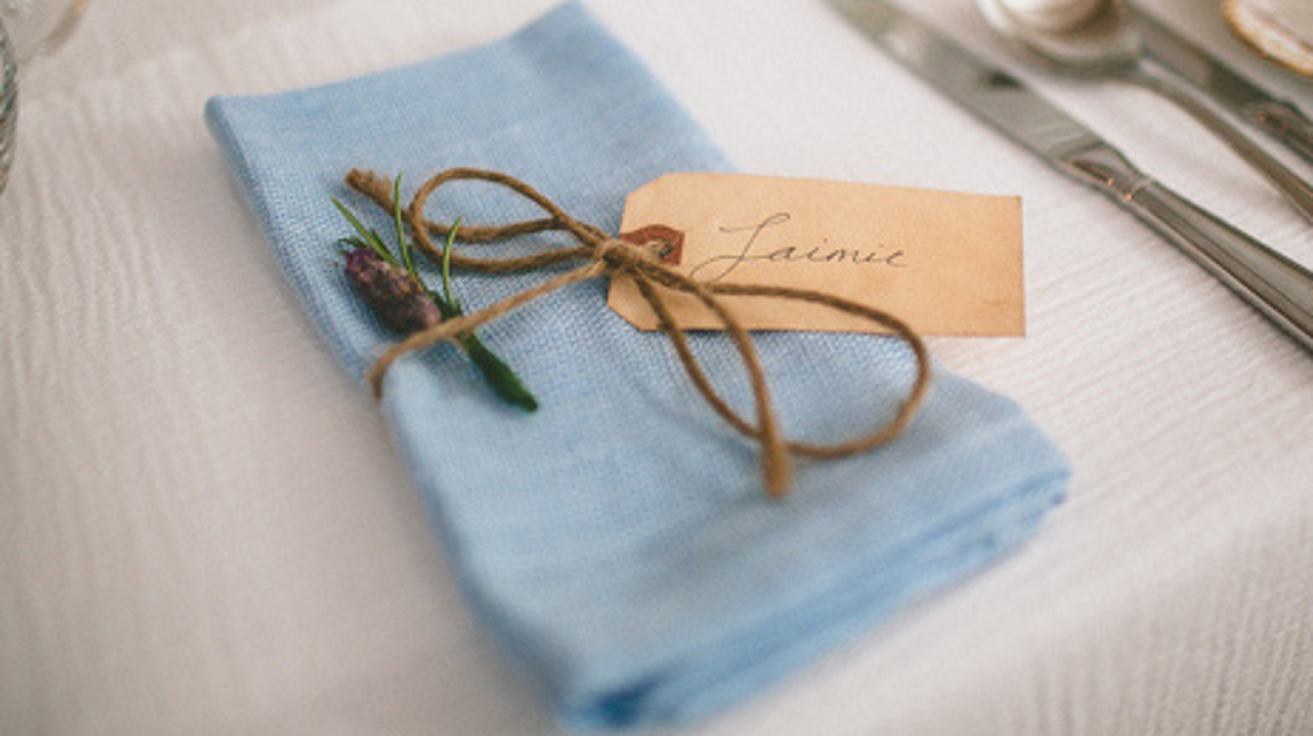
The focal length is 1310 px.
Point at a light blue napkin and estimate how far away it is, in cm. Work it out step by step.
Location: (623, 421)
Opposite edges: (308, 89), (871, 626)
Span in pixels = √((871 − 308)² + (626 − 89)²) = 778 px
Real span ≈ 16.8 cm
Distance from the camera = focal length × real span / span in pixels = 1310 × 16.8 / 778 = 28.3 cm
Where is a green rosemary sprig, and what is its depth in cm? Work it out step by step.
Location: (436, 296)
Opposite edges: (336, 200), (532, 410)
Span in pixels = √((532 − 336)² + (410 − 200)²) = 287 px
Real span ≈ 6.6 cm
Distance from the camera = focal length × real span / span in pixels = 1310 × 6.6 / 287 = 30.1 cm
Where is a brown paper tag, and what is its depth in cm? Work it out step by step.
Location: (834, 251)
Opposite edges: (623, 231), (1021, 268)
Span in pixels = √((1021 − 623)² + (268 − 231)²) = 400 px
Real span ≈ 10.4 cm
Distance from the camera = focal length × real span / span in pixels = 1310 × 10.4 / 400 = 34.1 cm
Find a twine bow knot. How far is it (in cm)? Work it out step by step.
Location: (649, 282)
Opposite edges: (348, 180), (910, 419)
Span in pixels = √((910 − 348)² + (419 − 180)²) = 611 px
Real span ≈ 15.1 cm
Distance from the camera = focal length × real span / span in pixels = 1310 × 15.1 / 611 = 32.4 cm
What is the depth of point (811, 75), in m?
0.429
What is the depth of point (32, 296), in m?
0.341
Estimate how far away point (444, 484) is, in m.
0.276
